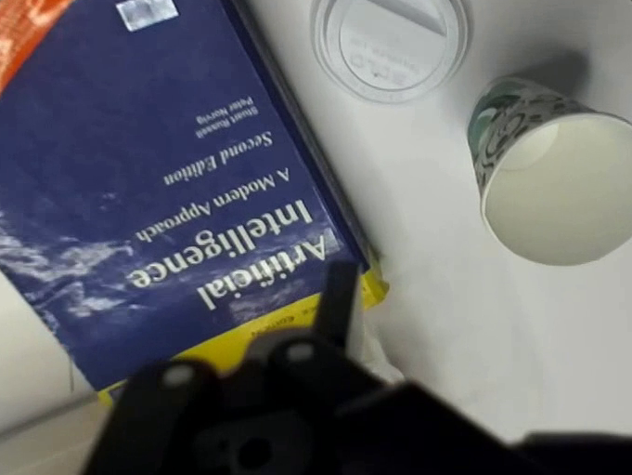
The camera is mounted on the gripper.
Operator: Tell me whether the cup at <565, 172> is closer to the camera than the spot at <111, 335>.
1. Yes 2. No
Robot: 1
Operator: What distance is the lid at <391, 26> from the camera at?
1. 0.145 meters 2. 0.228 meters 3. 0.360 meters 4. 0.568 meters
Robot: 3
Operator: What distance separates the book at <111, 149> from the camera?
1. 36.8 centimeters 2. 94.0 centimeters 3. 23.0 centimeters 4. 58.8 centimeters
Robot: 1
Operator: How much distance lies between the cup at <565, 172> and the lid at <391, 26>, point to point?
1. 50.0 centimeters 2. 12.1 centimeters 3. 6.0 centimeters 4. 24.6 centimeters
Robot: 2
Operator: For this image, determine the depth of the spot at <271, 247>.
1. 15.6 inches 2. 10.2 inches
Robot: 1
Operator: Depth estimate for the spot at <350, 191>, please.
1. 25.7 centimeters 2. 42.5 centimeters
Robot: 2
